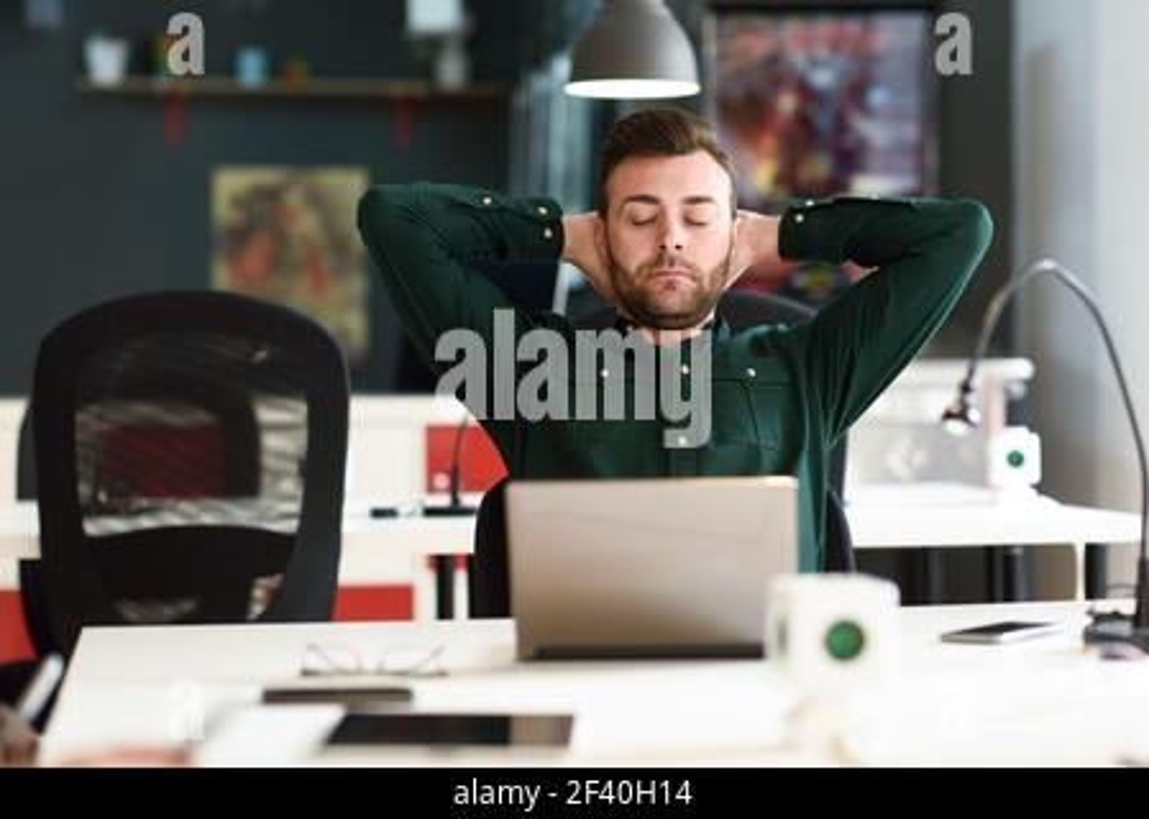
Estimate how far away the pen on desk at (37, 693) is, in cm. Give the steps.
Edge pixels: (60, 655), (21, 721)
Physical span ≈ 6.5 cm
Span in pixels = sqrt((60 - 21)^2 + (721 - 655)^2) = 77 px
Focal length ≈ 2090 px
Distance from the camera = focal length * physical span / span in pixels = 2090 * 6.5 / 77 = 176.4 cm
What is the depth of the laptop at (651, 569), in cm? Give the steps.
Edge pixels: (508, 571), (798, 565)
Physical span ≈ 28.7 cm
Span in pixels = sqrt((798 - 508)^2 + (571 - 565)^2) = 290 px
Distance from the camera = focal length * physical span / span in pixels = 2090 * 28.7 / 290 = 206.8 cm
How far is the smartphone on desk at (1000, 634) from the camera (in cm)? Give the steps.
Edge pixels: (941, 641), (1058, 624)
Physical span ≈ 13.6 cm
Span in pixels = sqrt((1058 - 941)^2 + (641 - 624)^2) = 118 px
Distance from the camera = focal length * physical span / span in pixels = 2090 * 13.6 / 118 = 240.9 cm
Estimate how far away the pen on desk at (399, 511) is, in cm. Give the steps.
Edge pixels: (369, 512), (422, 511)
Physical span ≈ 10.1 cm
Span in pixels = sqrt((422 - 369)^2 + (512 - 511)^2) = 53 px
Distance from the camera = focal length * physical span / span in pixels = 2090 * 10.1 / 53 = 398.3 cm
